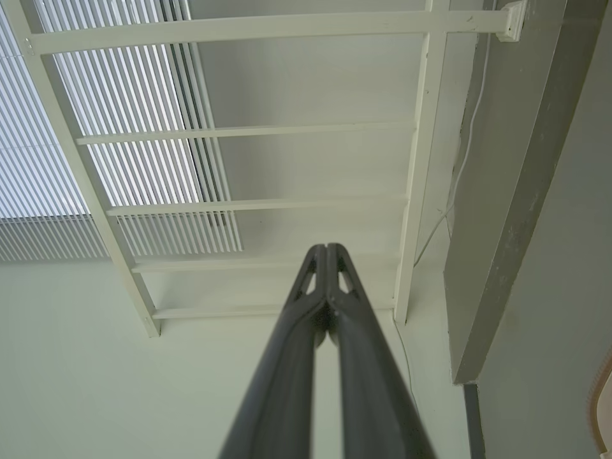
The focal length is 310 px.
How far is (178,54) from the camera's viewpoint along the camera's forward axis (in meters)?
0.779

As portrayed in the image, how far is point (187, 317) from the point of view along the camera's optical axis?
1.081m

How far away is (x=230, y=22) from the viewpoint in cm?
62.6

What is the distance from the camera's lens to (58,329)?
44.04 inches

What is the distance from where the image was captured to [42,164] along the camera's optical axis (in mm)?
1051

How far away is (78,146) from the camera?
0.769 m

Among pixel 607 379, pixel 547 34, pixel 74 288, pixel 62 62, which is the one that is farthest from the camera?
pixel 74 288

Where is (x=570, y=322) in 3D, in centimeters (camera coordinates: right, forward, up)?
(53.2, 59.5, -18.9)

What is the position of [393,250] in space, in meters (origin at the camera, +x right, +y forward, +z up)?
(0.320, 1.127, -0.076)

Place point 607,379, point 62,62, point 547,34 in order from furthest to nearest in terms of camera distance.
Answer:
1. point 62,62
2. point 547,34
3. point 607,379

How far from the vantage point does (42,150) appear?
102.3 cm

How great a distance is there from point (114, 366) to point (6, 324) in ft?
1.542

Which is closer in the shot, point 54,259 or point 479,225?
point 479,225

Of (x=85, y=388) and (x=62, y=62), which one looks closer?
(x=62, y=62)

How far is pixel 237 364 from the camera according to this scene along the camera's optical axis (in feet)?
3.442

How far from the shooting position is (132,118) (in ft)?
2.777

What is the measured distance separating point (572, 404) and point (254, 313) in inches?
33.55

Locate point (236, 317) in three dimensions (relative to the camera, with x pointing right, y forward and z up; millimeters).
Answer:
(-242, 1093, -306)

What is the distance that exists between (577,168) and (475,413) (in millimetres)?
834

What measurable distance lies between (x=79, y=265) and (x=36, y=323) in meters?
0.248

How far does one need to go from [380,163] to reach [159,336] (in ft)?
3.156

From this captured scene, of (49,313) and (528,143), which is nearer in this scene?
(528,143)

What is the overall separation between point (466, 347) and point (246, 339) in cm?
70.4
